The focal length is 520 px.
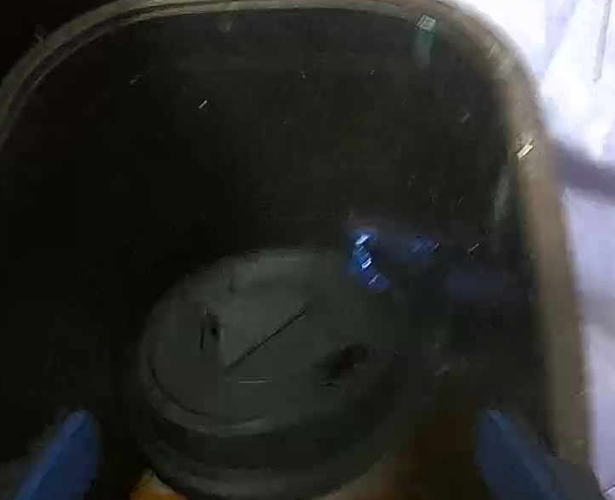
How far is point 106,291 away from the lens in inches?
10.22

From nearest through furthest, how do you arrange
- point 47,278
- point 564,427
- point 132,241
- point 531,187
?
point 564,427
point 531,187
point 47,278
point 132,241

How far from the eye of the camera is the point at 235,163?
0.946 feet

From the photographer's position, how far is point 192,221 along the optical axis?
32.4 centimetres

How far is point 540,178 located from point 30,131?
190 mm

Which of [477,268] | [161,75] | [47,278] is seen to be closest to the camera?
[477,268]

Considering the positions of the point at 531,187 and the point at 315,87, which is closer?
the point at 531,187

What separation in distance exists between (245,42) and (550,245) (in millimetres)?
158

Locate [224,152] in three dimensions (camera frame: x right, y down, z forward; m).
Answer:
(-0.045, -0.054, 0.282)

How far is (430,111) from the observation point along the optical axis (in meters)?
0.218

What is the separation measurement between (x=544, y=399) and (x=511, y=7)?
0.780ft

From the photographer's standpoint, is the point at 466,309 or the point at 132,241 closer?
the point at 466,309

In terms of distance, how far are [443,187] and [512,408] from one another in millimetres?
122

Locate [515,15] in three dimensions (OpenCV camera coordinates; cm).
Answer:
(12.1, -13.5, 26.3)

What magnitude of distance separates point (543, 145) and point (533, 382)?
7.3 cm

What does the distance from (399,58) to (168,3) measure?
0.342 feet

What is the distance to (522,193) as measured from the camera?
14.3cm

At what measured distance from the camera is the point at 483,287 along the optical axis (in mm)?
177

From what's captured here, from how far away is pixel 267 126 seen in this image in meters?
0.264

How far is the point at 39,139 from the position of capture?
195 mm

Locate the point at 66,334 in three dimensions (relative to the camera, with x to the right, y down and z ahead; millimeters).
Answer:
(-113, 39, 225)

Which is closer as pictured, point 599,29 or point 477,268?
point 477,268

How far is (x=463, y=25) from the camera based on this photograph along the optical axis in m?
0.181
